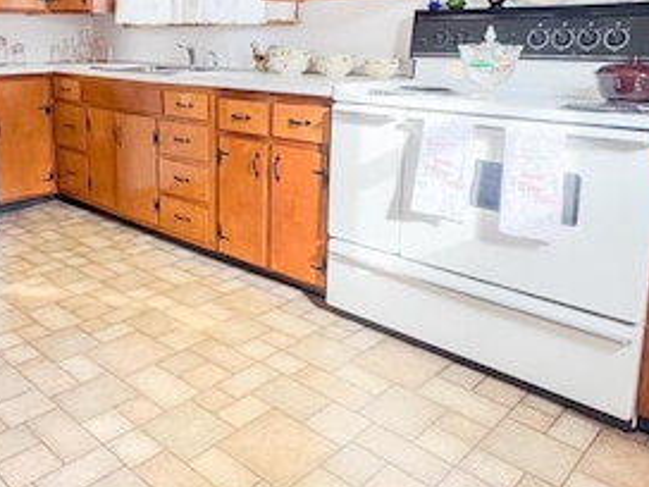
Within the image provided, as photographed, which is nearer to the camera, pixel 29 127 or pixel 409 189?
pixel 409 189

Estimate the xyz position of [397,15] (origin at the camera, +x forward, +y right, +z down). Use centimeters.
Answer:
(289, 33, -111)

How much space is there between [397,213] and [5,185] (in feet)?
8.98

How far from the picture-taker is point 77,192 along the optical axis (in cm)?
395

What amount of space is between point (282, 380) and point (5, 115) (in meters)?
2.69

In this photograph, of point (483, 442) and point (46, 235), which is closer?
point (483, 442)

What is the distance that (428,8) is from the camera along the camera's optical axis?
274 cm

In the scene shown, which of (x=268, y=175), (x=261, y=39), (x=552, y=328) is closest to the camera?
(x=552, y=328)

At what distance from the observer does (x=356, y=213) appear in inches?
101

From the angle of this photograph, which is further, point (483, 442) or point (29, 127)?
point (29, 127)

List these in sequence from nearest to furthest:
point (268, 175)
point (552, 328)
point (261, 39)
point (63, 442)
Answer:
point (63, 442), point (552, 328), point (268, 175), point (261, 39)

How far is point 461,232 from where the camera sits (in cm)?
228

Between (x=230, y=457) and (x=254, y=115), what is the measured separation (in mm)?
1517

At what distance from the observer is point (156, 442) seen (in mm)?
1881

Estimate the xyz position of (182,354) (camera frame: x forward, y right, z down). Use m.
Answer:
(2.35, -0.56, 0.40)

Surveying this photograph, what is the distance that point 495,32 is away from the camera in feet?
8.22

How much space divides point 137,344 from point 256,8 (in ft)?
6.68

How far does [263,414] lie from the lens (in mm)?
2064

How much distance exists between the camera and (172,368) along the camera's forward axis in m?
2.25

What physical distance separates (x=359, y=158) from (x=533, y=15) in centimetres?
87

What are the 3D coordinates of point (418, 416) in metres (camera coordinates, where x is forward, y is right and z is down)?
(2.14, 0.26, 0.51)

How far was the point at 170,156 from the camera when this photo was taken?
3212 millimetres

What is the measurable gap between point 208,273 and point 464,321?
50.9 inches
